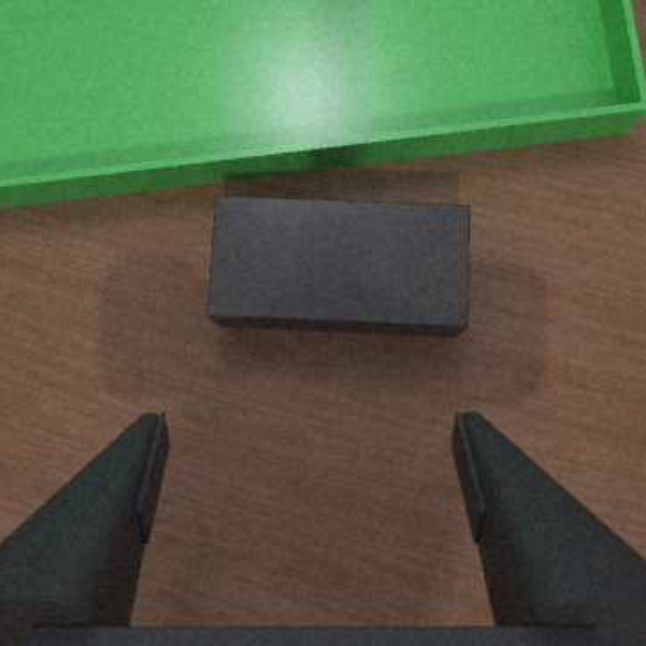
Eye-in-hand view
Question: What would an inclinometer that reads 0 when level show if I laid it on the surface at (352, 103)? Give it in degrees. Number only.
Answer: 0

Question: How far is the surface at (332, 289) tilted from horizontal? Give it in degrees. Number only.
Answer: 0

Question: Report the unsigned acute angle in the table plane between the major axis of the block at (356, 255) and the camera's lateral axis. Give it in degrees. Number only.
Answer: 3

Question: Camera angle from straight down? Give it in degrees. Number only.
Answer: 8

